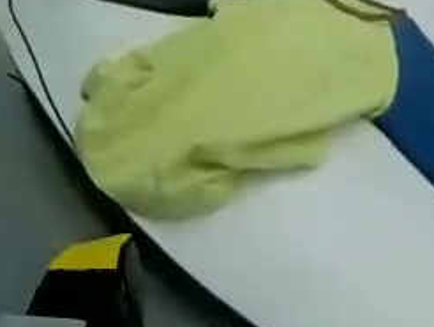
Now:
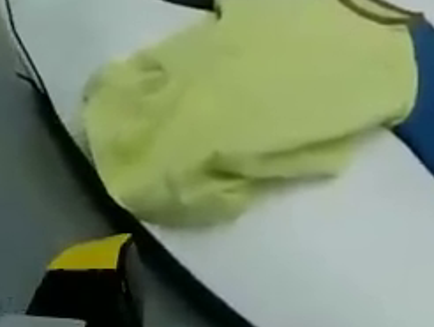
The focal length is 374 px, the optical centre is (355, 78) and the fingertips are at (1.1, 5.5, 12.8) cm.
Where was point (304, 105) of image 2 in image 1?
[286, 99]
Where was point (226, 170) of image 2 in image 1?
[209, 161]
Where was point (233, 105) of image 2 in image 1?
[219, 100]
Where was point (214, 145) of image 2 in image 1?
[197, 138]
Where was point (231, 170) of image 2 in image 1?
[214, 161]
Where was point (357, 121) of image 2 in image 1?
[338, 113]
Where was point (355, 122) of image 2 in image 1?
[336, 115]
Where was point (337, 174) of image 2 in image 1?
[318, 166]
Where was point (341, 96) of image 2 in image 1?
[322, 90]
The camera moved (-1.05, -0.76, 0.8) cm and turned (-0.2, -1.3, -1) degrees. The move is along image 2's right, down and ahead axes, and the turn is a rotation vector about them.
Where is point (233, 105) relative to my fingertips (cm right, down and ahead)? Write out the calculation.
Match in image 1: (219, 100)
Lens distortion: small
Corrected for the turn = (219, 100) rotated by (0.2, 1.3, 1) degrees = (228, 96)
Disparity in y = 96 - 105 = -9 px, too small to triangulate
Depth ≈ 33.5 cm
Right of the camera ≈ -11.3 cm
Down from the camera ≈ 2.5 cm
From the fingertips = (right, down, depth) - fingertips = (-11.3, 2.5, 33.5) - (1.1, 5.5, 12.8) = (-12.4, -3.0, 20.7) cm
Is that point where the fingertips would close? no
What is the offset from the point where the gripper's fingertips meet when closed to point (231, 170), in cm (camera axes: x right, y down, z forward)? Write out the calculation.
Match in image 1: (214, 161)
Lens distortion: noticeable, but triangulation still works here
Corrected for the turn = (214, 161) rotated by (0.2, 1.3, 1) degrees = (222, 157)
Disparity in y = 157 - 170 = -13 px
Pixels from centre = 157 - 78 = 79 px
Depth = (focal length × move down - pixels from centre × move ahead) / disparity = (374 × (-0.76) - 79 × 0.8) / (-13) = (-284.24 - 63.2) / (-13) = -347.44 / (-13) = 26.7 cm
Right of the camera ≈ -9.3 cm
Down from the camera ≈ 7.0 cm
From the fingertips = (right, down, depth) - fingertips = (-9.3, 7.0, 26.7) - (1.1, 5.5, 12.8) = (-10.4, 1.5, 13.9) cm
Is that point where the fingertips would close? no
